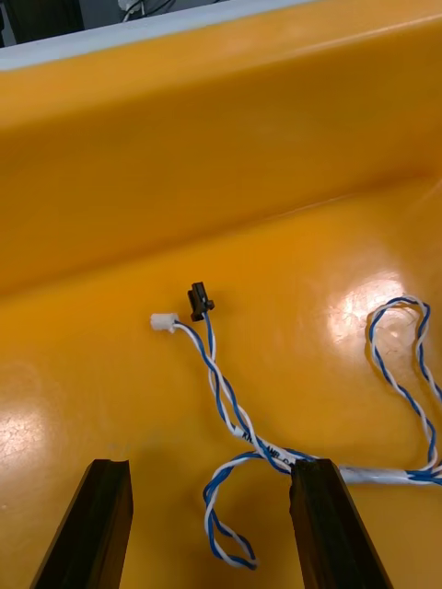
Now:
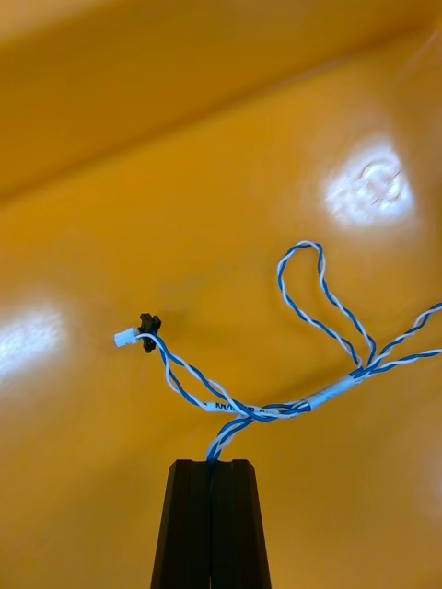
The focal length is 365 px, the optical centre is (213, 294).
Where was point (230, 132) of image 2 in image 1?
[212, 268]
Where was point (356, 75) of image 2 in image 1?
[355, 219]
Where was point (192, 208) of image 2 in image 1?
[158, 350]
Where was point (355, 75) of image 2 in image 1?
[354, 220]
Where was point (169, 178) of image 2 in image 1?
[136, 312]
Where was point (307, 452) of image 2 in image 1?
out of view
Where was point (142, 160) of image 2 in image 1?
[107, 289]
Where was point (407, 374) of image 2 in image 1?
out of view
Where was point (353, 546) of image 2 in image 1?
out of view
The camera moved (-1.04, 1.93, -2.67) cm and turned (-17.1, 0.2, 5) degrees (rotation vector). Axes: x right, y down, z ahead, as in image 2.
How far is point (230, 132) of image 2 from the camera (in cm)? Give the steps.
Same point in image 1: (212, 268)
Lens distortion: small
Without the rotation = (212, 268) rotated by (17.1, -0.2, -5) degrees = (203, 153)
Shift in x = 203 - 230 = -27 px
Pixels from centre = 203 - 213 = -10 px
Depth = (focal length * move right - pixels from centre * move ahead) / shift = (365 * (-1.04) - (-10) * (-2.67)) / (-27) = (-379.6 - 26.7) / (-27) = -406.3 / (-27) = 15.0 cm
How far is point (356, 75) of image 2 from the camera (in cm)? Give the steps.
Same point in image 1: (355, 219)
Lens distortion: small
Without the rotation = (355, 219) rotated by (17.1, -0.2, -5) degrees = (358, 80)
Shift in y = 80 - 75 = 5 px, too small to triangulate
Depth by eye: about 15.4 cm
